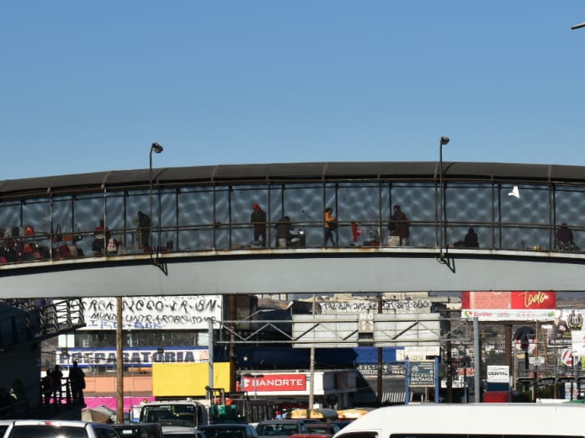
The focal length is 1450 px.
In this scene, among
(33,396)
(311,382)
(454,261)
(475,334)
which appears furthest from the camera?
(311,382)

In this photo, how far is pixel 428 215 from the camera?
3987 cm

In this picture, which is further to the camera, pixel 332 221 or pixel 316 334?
pixel 316 334

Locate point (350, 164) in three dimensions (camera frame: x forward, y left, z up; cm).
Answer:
(4033, -162, 152)

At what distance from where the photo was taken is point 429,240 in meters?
39.6

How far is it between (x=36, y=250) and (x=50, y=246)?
1.38ft

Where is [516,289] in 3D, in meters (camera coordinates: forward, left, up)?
(39.12, -6.08, -1.92)

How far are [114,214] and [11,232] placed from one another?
133 inches

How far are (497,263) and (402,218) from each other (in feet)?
9.41

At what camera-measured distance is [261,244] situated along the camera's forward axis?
4048 cm

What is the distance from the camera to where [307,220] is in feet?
132

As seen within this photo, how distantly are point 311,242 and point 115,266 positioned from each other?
562cm

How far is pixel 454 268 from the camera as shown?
1549 inches

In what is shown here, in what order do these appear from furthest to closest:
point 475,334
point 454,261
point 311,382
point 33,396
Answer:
1. point 311,382
2. point 33,396
3. point 475,334
4. point 454,261

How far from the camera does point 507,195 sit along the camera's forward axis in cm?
3984

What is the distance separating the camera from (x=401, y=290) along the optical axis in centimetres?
3923

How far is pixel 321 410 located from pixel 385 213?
31.3m

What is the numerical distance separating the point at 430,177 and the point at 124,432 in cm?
1233

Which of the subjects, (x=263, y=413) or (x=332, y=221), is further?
(x=263, y=413)

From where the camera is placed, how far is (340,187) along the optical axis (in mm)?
40493

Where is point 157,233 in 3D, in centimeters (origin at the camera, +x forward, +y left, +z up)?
(4128, 381, -41)

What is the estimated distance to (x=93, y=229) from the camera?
42.3m

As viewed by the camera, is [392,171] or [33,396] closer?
[392,171]
